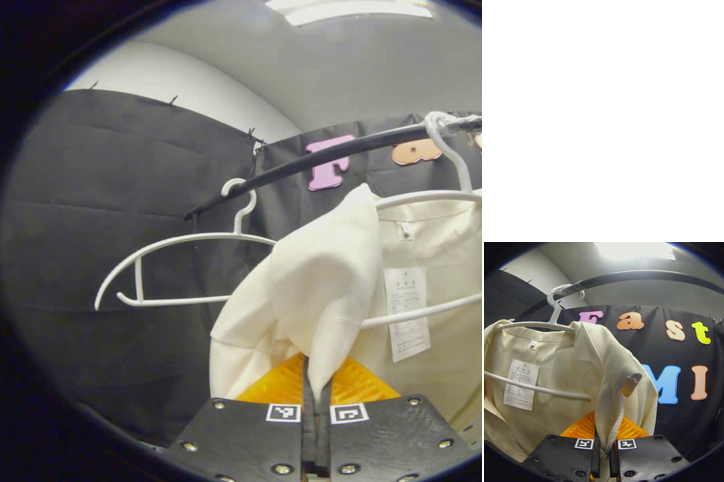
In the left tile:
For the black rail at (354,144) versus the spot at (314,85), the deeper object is the spot at (314,85).
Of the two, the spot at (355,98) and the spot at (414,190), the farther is the spot at (355,98).
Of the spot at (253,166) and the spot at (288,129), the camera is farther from the spot at (288,129).
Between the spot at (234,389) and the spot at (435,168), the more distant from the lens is the spot at (435,168).
